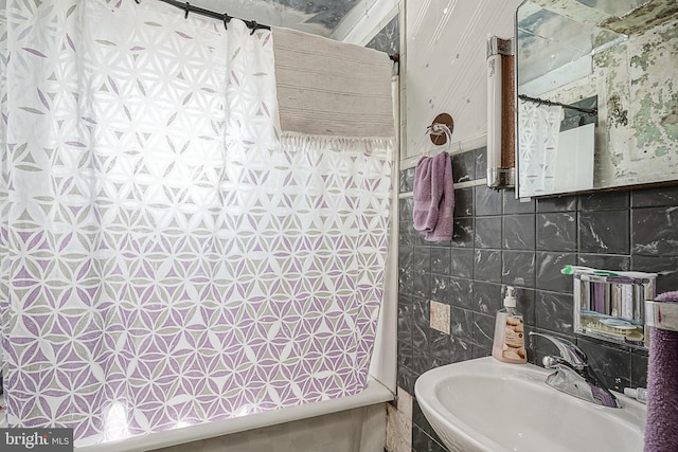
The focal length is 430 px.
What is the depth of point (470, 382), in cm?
95.3
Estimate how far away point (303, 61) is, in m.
1.366
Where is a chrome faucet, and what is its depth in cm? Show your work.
Position in the image: (575, 374)
Edges: (530, 332), (618, 407)
Apparent size = √((618 - 530)² + (407 - 332)²) = 116 px
True size ≈ 22.9 cm
Depth = focal length · true size / apparent size = 430 · 22.9 / 116 = 84.9 cm
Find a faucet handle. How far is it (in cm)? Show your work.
Position in the image: (567, 350)
Edges: (531, 331), (587, 364)
Apparent size = √((587 - 531)² + (364 - 331)²) = 65 px
True size ≈ 13.1 cm
Depth = focal length · true size / apparent size = 430 · 13.1 / 65 = 86.7 cm
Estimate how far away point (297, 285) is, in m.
1.389
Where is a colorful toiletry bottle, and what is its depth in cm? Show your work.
Position in the image: (510, 332)
Edges: (509, 286), (510, 362)
Apparent size = √((510 - 509)² + (362 - 286)²) = 76 px
True size ≈ 17.9 cm
Depth = focal length · true size / apparent size = 430 · 17.9 / 76 = 101.3 cm
